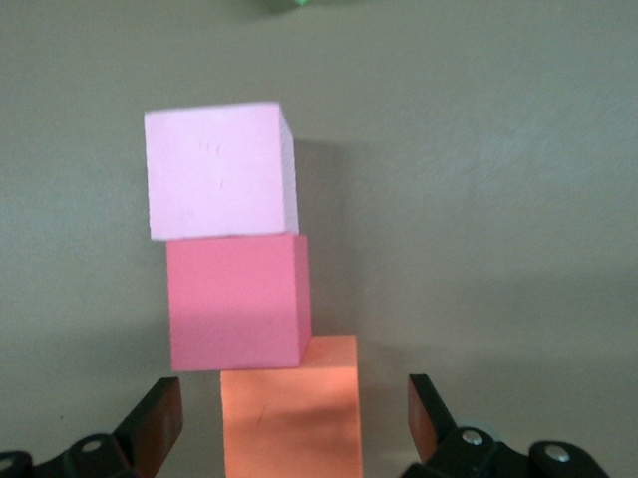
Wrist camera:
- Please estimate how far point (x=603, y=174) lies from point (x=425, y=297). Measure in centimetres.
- Roughly 12.4 cm
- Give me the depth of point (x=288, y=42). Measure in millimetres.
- Roughly 233 mm
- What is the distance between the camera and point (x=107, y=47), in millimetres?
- Roughly 241 mm
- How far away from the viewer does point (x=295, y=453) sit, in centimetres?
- Roughly 17.2 cm
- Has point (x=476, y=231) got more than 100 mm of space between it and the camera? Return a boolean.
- True
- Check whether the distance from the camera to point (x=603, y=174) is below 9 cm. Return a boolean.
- False
